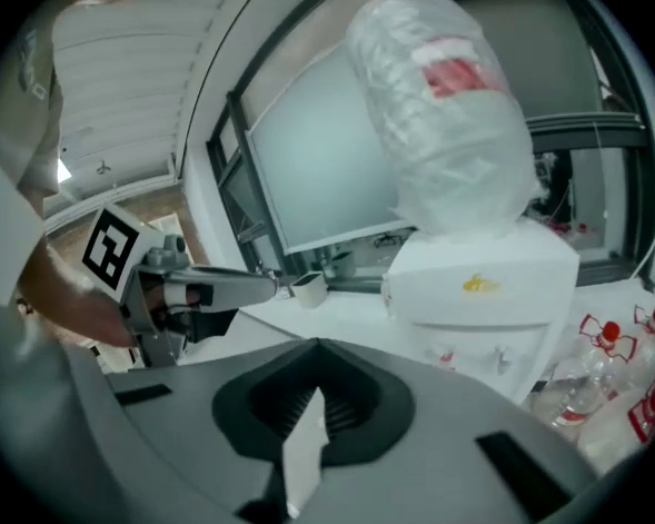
- In this image, is point <335, 235> over 0.9 metres away from the camera? Write 1 for yes and 0 for no.
- 1
- Which one is less deep in the scene, point <437, 183> or point <241, 207>?
- Point <437, 183>
- What distance separates point <469, 217> from the camera? Round it.
- 0.21 metres
- How far would I have to move to get from point <437, 183> to point <241, 207> in a straight line? Round it.
- 2.15 metres
- How far off is point <432, 140> from whoever took this picture? Round it.
- 0.18 metres
- camera to point <284, 297> distance pls
Round it.
- 1.56 metres
- How far into the scene is point <430, 118>, counting from the camera? Round it.
- 0.17 metres
